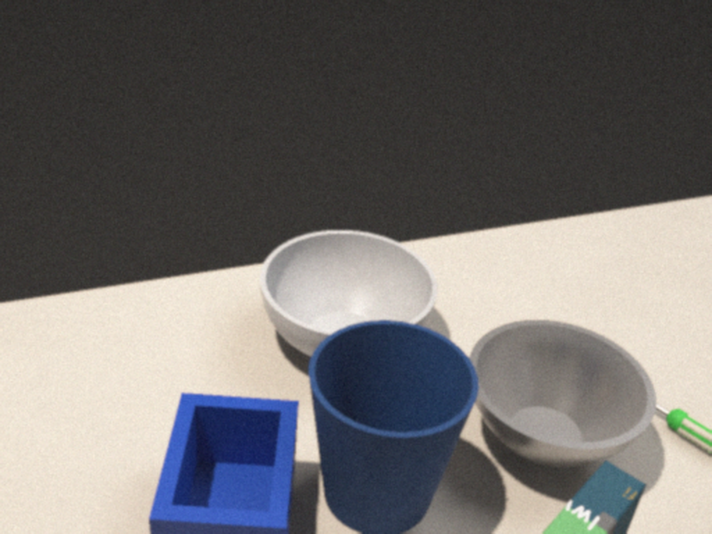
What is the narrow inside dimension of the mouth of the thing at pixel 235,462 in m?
0.04 meters

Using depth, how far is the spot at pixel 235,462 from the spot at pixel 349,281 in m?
0.17 meters

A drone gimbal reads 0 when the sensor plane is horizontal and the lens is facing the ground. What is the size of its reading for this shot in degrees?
55°

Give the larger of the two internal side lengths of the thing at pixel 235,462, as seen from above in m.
0.06 meters

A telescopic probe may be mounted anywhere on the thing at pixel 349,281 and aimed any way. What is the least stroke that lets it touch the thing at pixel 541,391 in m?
0.04 meters

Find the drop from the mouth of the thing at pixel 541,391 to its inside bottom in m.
0.04 meters

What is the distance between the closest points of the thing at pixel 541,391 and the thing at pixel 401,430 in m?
0.02 meters

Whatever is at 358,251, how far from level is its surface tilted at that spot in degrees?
77°

